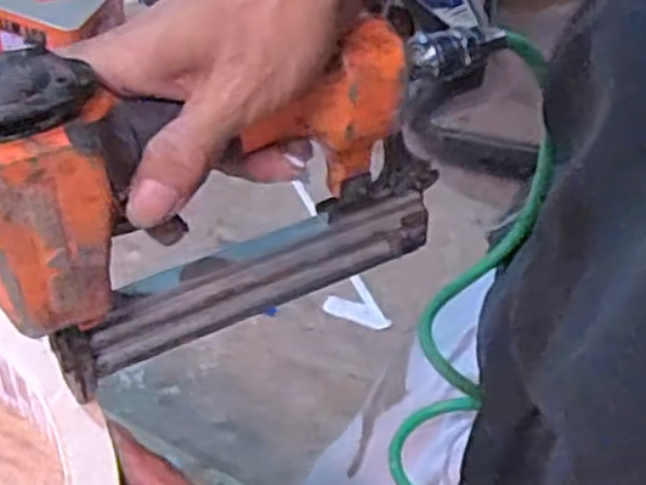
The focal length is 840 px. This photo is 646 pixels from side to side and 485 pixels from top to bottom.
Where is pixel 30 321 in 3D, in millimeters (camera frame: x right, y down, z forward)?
(-118, 32, 334)

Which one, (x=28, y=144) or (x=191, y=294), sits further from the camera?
(x=191, y=294)

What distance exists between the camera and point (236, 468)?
1.36m

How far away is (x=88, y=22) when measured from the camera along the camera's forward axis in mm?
1733

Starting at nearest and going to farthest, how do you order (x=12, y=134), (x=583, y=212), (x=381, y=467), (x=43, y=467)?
(x=12, y=134) < (x=583, y=212) < (x=43, y=467) < (x=381, y=467)

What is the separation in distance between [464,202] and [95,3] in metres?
0.88

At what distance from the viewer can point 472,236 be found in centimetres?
176.1

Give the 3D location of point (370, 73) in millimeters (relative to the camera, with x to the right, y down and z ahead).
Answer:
(20, -73, 364)

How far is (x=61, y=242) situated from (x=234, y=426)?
43.79 inches

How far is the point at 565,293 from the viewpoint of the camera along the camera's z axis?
364mm

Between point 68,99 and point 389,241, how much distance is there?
0.679ft

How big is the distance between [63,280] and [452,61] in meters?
0.21

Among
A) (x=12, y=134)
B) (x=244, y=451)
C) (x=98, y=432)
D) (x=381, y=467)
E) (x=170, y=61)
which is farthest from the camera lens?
(x=244, y=451)

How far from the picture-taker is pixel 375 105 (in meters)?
0.37

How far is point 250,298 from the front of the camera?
421 millimetres

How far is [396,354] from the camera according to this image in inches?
58.48

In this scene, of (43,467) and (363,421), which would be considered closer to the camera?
(43,467)

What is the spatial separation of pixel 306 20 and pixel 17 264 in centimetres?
14.3

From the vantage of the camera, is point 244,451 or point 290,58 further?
point 244,451

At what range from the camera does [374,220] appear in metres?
0.44

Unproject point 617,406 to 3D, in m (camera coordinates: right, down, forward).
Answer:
(0.112, 0.063, 0.328)

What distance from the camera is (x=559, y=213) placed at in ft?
1.27
